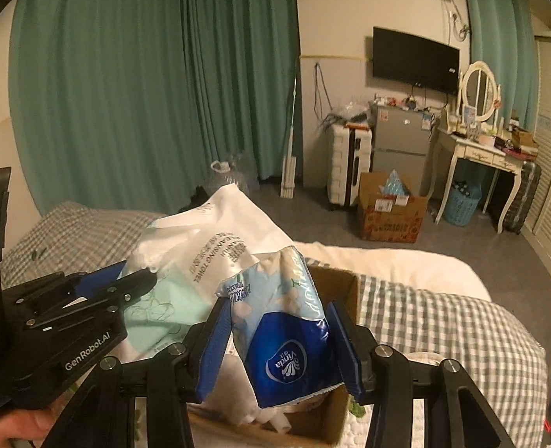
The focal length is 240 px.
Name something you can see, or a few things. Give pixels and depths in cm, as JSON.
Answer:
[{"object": "dressing table", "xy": [476, 151], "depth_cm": 118.5}, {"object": "blue Vinda tissue pack", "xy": [288, 331], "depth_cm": 9.5}, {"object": "suitcase", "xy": [343, 167], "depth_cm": 155.8}]

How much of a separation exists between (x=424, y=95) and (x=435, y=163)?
0.564 metres

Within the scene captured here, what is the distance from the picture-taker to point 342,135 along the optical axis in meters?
1.431

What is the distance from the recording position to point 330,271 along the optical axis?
25.3 centimetres

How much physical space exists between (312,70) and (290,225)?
4.035 ft

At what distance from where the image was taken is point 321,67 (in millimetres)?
1561

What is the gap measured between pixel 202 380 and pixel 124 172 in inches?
58.18

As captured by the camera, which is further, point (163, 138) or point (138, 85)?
point (163, 138)

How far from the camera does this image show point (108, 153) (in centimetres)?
105.9

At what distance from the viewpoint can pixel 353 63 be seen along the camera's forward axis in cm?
147.3

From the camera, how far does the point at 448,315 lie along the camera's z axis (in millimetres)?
273

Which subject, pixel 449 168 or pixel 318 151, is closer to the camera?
pixel 449 168

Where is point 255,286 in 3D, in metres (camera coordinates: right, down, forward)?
(-0.009, 0.029, 0.108)

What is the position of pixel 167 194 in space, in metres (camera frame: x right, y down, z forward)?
(-0.802, -0.228, 1.652)

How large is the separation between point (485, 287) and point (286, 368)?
569mm

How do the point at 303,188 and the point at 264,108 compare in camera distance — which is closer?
the point at 264,108

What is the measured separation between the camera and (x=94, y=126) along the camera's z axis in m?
0.919

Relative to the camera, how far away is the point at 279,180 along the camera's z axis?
7.497ft
